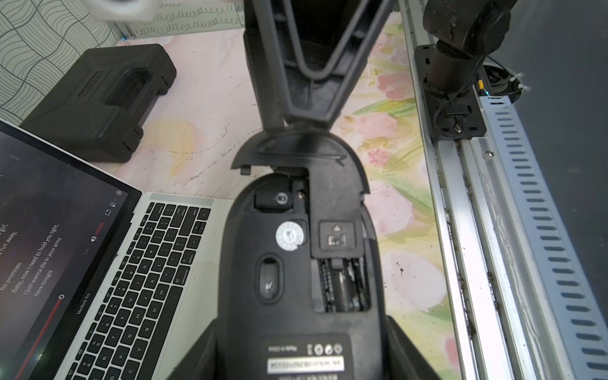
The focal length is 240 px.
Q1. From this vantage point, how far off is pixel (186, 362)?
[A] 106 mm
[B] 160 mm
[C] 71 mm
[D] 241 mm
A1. [C] 71 mm

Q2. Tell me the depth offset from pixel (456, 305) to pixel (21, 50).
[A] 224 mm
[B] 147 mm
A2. [A] 224 mm

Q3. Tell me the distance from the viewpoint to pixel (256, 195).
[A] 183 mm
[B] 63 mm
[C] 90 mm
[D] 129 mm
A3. [C] 90 mm

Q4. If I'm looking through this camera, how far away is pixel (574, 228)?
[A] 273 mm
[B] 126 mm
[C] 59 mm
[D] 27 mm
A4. [A] 273 mm

